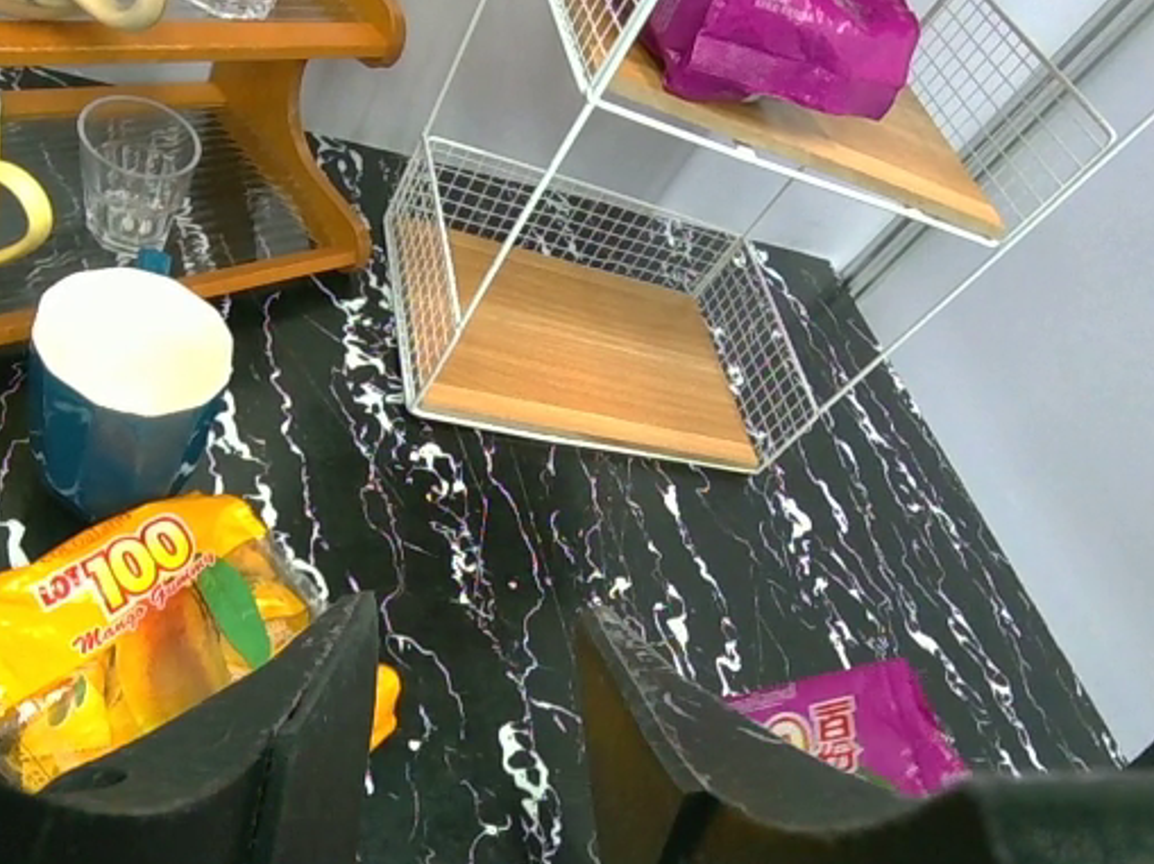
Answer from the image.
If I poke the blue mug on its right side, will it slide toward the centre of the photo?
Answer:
no
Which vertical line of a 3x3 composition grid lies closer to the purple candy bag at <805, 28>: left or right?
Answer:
right
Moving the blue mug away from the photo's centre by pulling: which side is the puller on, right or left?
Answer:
left
